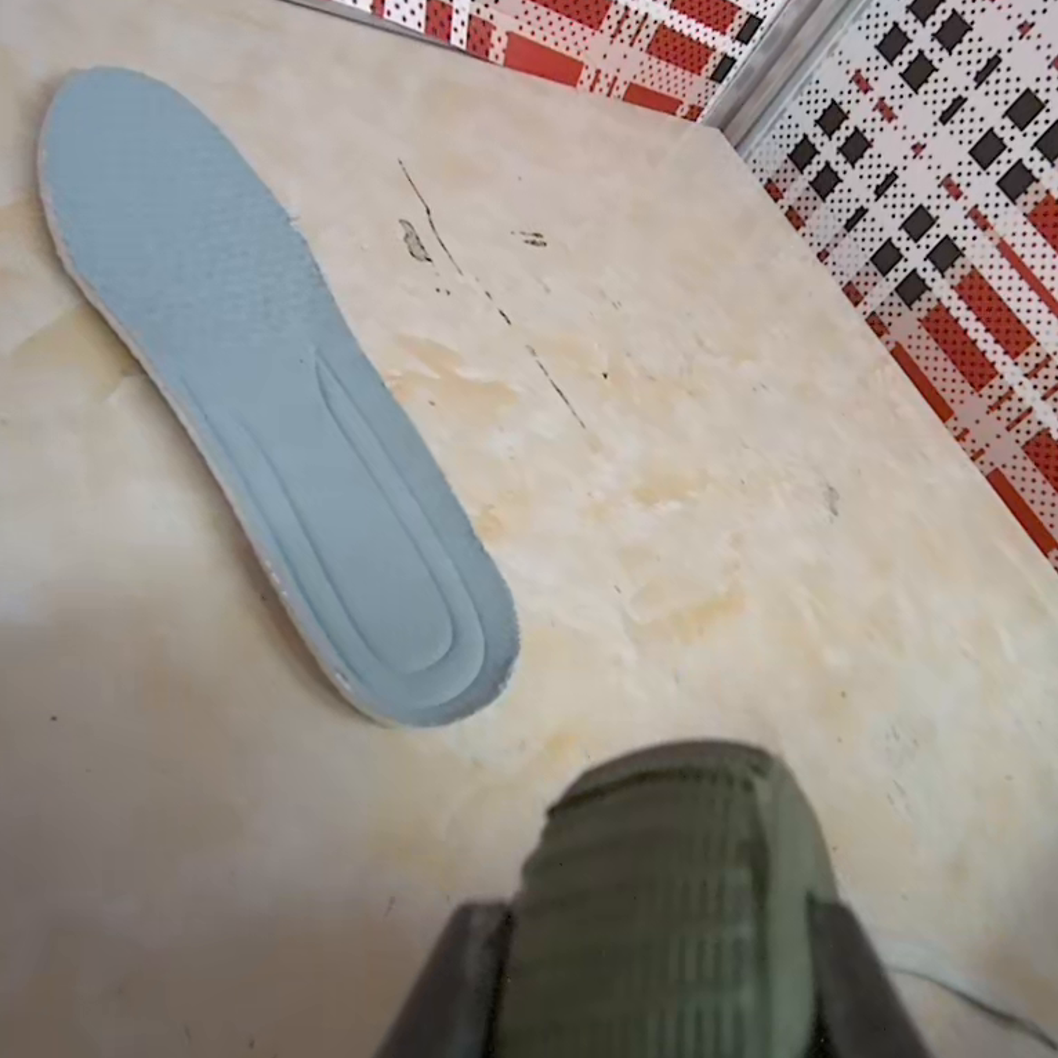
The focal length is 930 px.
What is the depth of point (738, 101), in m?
0.740
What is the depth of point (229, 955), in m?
0.191
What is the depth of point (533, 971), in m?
0.078
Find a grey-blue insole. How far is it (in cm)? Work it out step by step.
Position in the image: (177, 239)
Opposite edges: (72, 76), (475, 708)
Size in pixels = sqrt((475 - 72)^2 + (708 - 76)^2) = 750 px
Actual size ≈ 23.3 cm
Depth = focal length * actual size / size in pixels = 930 * 23.3 / 750 = 28.9 cm
